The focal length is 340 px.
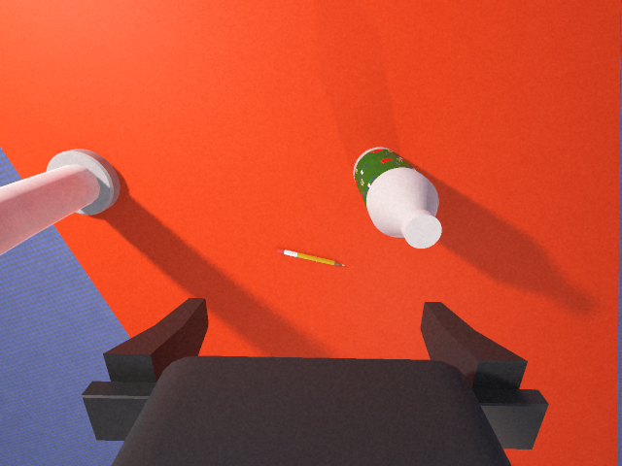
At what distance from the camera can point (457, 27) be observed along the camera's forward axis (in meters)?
0.408

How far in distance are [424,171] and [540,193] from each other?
17.2 centimetres

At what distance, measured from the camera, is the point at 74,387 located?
1.768m

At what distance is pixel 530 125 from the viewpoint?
0.451m

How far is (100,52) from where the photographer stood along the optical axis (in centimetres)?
42.2

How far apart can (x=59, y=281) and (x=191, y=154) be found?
1.449m

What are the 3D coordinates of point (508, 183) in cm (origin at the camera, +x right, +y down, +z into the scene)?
(27.8, -6.9, 48.2)

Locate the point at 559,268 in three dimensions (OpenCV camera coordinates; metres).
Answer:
(0.387, 0.055, 0.534)

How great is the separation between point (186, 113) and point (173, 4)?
0.121m

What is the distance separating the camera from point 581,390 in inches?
24.97

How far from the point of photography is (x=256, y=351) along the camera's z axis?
60.4cm

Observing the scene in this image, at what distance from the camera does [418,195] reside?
12.02 inches

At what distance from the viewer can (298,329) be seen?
585 millimetres

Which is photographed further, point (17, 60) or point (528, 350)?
point (528, 350)

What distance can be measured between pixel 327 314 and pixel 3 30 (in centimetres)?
57.2

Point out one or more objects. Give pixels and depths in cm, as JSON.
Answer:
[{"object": "pencil", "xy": [308, 257], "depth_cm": 52.2}, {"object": "bottle", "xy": [397, 197], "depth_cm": 30.9}]

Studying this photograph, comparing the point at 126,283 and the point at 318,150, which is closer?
the point at 318,150
